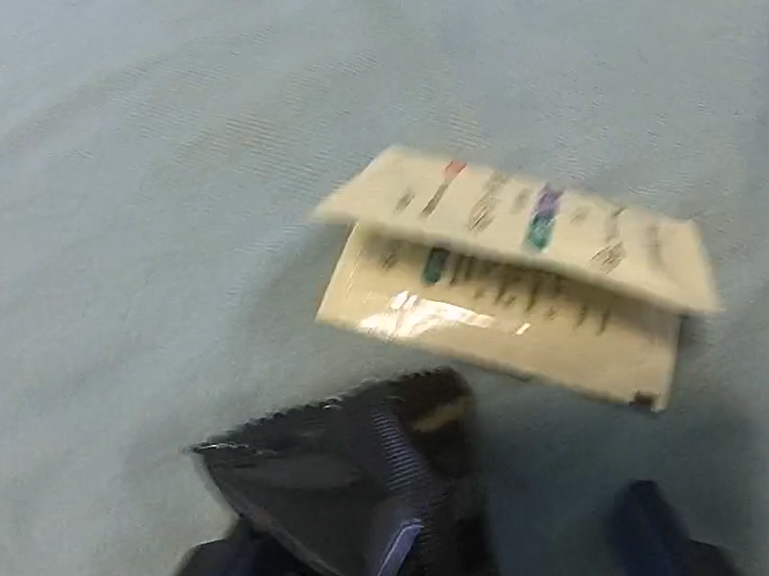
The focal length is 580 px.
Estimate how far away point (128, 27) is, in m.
0.148
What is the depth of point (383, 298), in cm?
11.4
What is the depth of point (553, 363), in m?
0.112
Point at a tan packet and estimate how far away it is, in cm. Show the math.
Position in the image: (493, 313)
Opposite edges: (334, 269), (674, 360)
Apparent size = √((674 − 334)² + (360 − 269)²) = 352 px
Actual size ≈ 7.2 cm
Depth = focal length × actual size / apparent size = 580 × 7.2 / 352 = 11.9 cm
